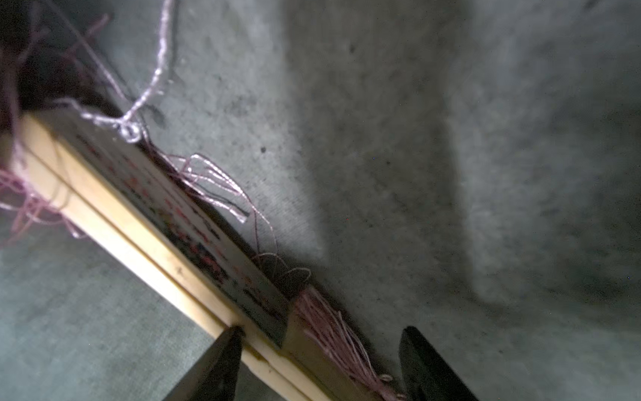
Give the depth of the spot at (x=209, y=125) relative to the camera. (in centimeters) 8.3 cm
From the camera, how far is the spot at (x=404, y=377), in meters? 0.095 m
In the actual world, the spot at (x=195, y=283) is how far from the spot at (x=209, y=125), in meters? 0.051 m
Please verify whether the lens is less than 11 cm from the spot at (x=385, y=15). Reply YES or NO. YES
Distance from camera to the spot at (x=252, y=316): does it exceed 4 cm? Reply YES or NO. YES
